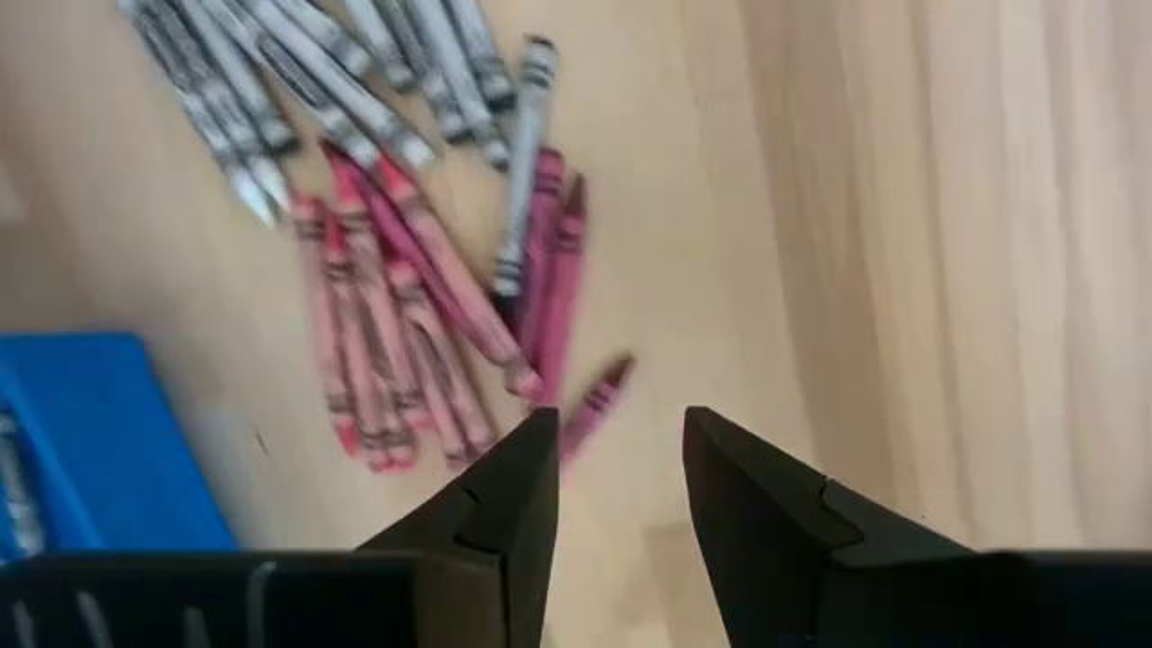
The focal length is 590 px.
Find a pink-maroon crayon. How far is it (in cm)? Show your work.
Pixel: (549, 161)
Edge pixels: (525, 354), (552, 150)
Size in pixels = √((552 − 525)² + (354 − 150)²) = 206 px
Physical size ≈ 6.7 cm
Depth = focal length × physical size ÷ size in pixels = 590 × 6.7 ÷ 206 = 19.2 cm
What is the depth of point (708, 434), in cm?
9.1
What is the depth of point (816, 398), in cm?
20.3
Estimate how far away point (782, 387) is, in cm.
20.3
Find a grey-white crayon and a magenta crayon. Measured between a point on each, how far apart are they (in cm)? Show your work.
Grey-white crayon: pixel (542, 60), depth ≈ 17.7 cm
Magenta crayon: pixel (497, 344), depth ≈ 19.2 cm
Difference across the image ≈ 8.8 cm
Depth difference = 19.2 − 17.7 = 1.5 cm
Straight-line distance = √(difference across the image² + depth difference²) = √(8.8² + 1.5²) = 8.9 cm
